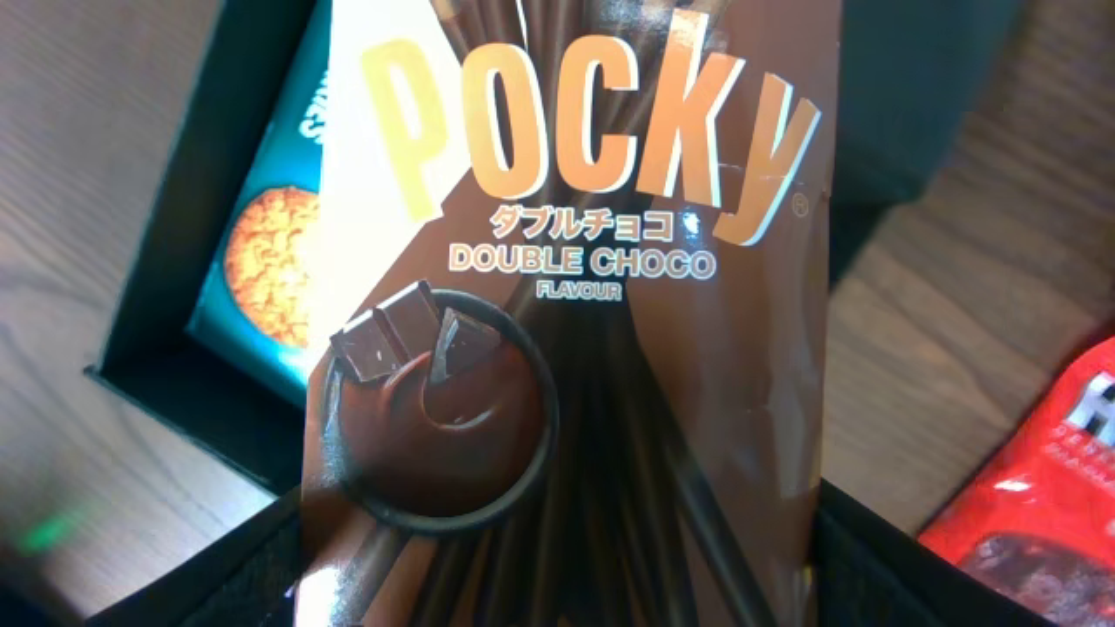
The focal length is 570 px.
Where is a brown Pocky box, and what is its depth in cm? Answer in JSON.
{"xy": [570, 281], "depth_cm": 7.9}
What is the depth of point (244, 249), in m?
0.214
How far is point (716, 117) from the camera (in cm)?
7.9
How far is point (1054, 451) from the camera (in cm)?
20.0
